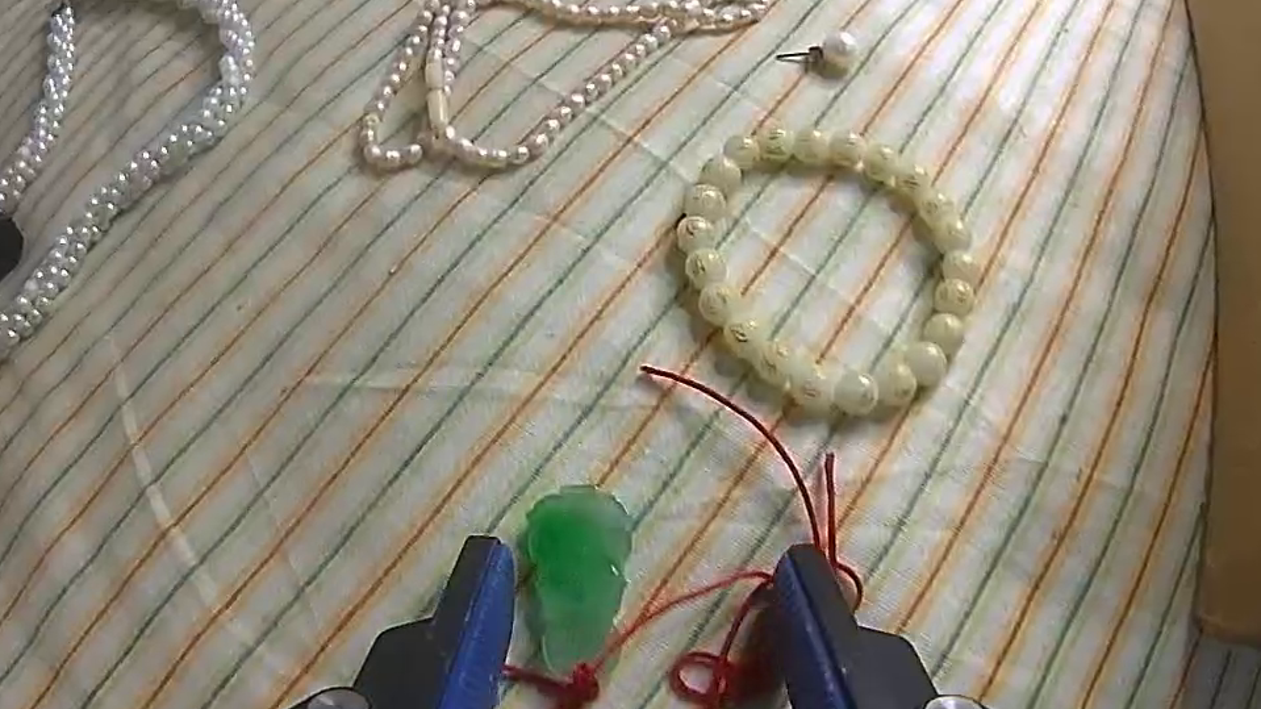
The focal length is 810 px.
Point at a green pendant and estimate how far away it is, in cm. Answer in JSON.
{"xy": [577, 533], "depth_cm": 12.7}
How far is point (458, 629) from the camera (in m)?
0.091
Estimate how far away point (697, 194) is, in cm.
15.4
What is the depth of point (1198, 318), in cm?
14.6
